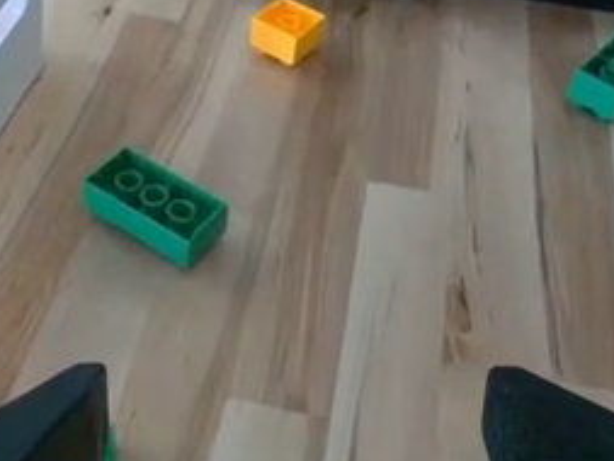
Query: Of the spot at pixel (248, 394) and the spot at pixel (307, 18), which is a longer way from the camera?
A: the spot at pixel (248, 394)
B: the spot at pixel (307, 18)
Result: B
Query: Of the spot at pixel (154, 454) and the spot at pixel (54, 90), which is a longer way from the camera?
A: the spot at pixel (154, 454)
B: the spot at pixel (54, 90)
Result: B
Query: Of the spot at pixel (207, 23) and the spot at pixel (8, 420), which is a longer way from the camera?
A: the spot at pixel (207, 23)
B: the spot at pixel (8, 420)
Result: A
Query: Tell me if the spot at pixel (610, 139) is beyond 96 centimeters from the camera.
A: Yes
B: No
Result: B
